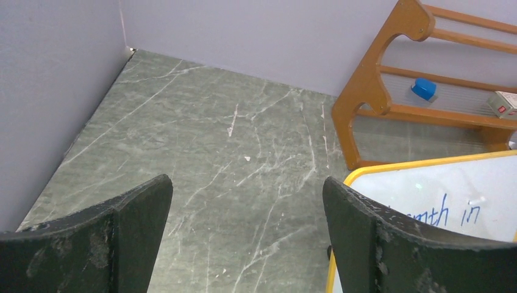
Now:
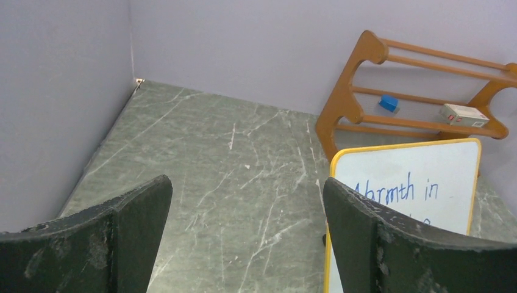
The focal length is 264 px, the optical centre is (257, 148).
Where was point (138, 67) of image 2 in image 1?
[130, 34]
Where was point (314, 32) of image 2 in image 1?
out of view
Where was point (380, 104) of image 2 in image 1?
[414, 89]
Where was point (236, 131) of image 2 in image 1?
[238, 114]
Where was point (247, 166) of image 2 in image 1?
[247, 158]
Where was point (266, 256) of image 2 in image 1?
[259, 269]
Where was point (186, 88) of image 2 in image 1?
[184, 60]
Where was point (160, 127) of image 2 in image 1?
[150, 108]
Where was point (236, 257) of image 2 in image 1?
[224, 271]
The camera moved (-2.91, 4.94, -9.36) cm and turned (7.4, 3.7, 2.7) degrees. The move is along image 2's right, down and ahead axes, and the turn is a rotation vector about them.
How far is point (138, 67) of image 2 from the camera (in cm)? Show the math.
Same point in image 1: (130, 34)
Lens distortion: small
Corrected for the turn = (130, 34) rotated by (-7.4, -3.7, -2.7) degrees = (110, 76)
Shift in x = 110 - 138 = -28 px
Pixels from centre = 110 - 257 = -147 px
Depth = (focal length * move right - pixels from centre * move ahead) / shift = (264 * (-2.91) - (-147) * (-9.36)) / (-28) = (-768.24 - 1375.92) / (-28) = -2144.16 / (-28) = 76.6 cm
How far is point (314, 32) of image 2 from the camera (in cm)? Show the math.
Same point in image 1: out of view, so can't triangulate
Depth by eye: about 68.5 cm
